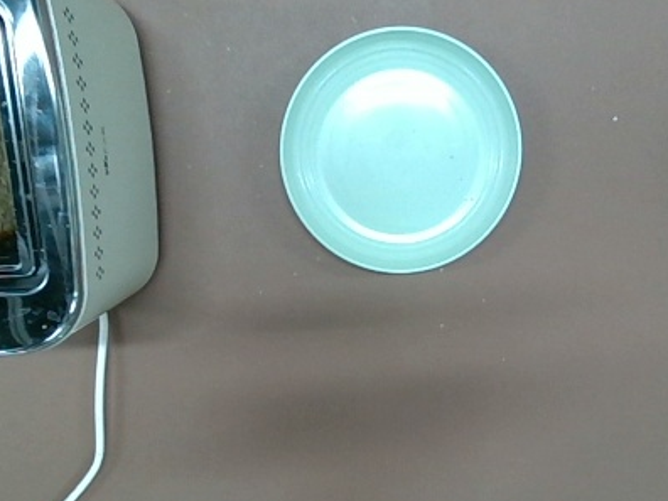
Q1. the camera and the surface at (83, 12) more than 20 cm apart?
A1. yes

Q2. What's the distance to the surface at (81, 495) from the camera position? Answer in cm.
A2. about 62.5 cm

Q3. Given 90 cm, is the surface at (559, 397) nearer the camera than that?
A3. yes

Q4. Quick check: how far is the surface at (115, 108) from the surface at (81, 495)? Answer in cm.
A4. about 37.5 cm

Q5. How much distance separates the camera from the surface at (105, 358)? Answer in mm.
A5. about 599 mm

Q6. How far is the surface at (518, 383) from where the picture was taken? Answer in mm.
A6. about 595 mm

